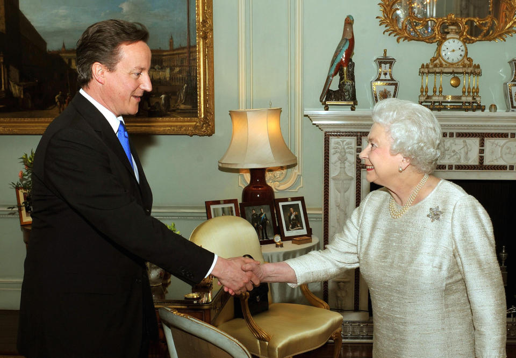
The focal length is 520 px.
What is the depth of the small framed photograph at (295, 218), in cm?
394.1
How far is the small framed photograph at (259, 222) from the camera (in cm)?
380.7
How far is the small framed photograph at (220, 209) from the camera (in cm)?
394.7
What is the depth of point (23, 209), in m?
4.09
